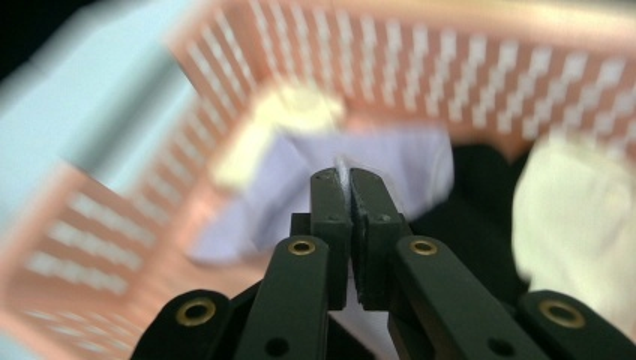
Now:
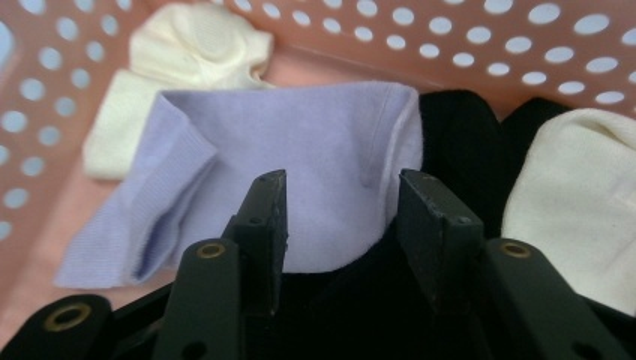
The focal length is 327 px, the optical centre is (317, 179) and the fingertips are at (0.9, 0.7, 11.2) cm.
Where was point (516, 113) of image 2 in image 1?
[521, 159]
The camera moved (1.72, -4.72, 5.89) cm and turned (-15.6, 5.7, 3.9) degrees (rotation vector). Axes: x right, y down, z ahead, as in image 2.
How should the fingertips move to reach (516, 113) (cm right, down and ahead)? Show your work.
Match in image 1: (521, 159)
Lens distortion: small
Corrected for the turn = (521, 159) rotated by (15.6, -5.7, -3.9) degrees = (484, 56)
Shift in y = 56 - 113 = -57 px
Pixels from centre = 56 - 179 = -123 px
Depth = (focal length * move down - pixels from centre * move ahead) / shift = (327 * (-4.72) - (-123) * 5.89) / (-57) = (-1543.44 - (-724.47)) / (-57) = -818.97 / (-57) = 14.4 cm
Right of the camera = (x - centre x) * depth / focal length = (516 - 317) * 14.4 / 327 = 8.8 cm
Down from the camera = (y - centre y) * depth / focal length = (113 - 179) * 14.4 / 327 = -2.9 cm
Offset = (right, down, depth) - fingertips = (8.8, -2.9, 14.4) - (0.9, 0.7, 11.2) = (7.9, -3.6, 3.2) cm
If I closed now, would that point be between the fingertips? no
